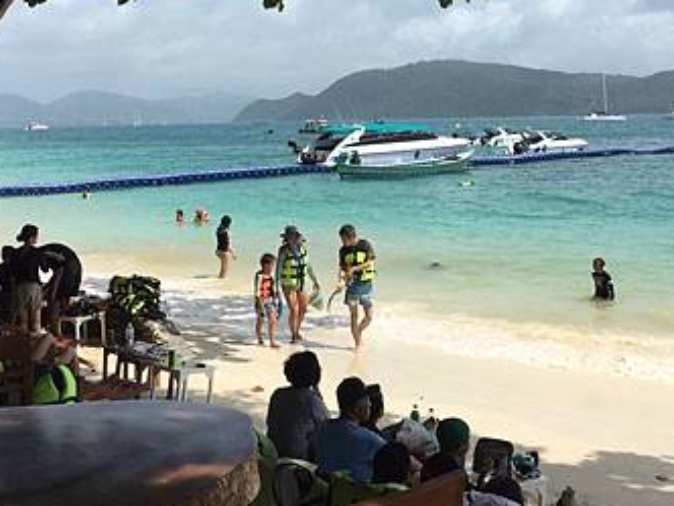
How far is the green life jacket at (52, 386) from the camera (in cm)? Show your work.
Edges: (32, 389), (79, 389)
True span ≈ 23.2 cm
Apparent span = 79 − 32 = 47 px
Focal length ≈ 970 px
Depth = focal length × true span / apparent span = 970 × 23.2 / 47 = 478.8 cm
